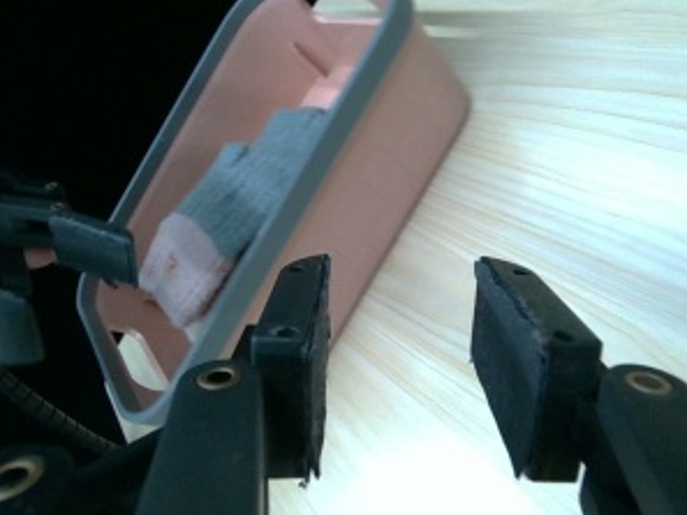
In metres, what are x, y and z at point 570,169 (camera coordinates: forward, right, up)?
(0.242, 0.110, 0.043)

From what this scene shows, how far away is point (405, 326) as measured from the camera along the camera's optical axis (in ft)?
0.90

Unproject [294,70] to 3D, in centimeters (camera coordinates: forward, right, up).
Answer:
(41.0, -3.9, 15.3)

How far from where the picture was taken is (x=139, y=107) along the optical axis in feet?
2.86

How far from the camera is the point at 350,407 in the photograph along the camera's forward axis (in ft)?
0.92

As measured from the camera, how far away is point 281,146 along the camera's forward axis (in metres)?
0.32

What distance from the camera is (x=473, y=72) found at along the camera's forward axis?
1.019ft

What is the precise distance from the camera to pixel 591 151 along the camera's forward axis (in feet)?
0.78

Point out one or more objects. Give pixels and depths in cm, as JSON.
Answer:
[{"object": "grey cloth", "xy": [257, 174], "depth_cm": 30.3}, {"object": "pale pink cloth", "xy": [179, 269], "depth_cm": 29.4}]

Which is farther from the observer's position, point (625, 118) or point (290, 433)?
point (625, 118)

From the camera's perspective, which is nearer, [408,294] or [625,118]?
[625,118]

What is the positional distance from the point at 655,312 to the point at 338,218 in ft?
0.49

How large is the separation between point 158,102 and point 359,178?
0.75 meters

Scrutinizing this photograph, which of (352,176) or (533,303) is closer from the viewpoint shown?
(533,303)

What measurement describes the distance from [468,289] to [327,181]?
0.297 feet

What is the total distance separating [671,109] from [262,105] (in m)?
0.29

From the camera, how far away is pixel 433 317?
26.5 centimetres

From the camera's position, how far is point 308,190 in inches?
9.48
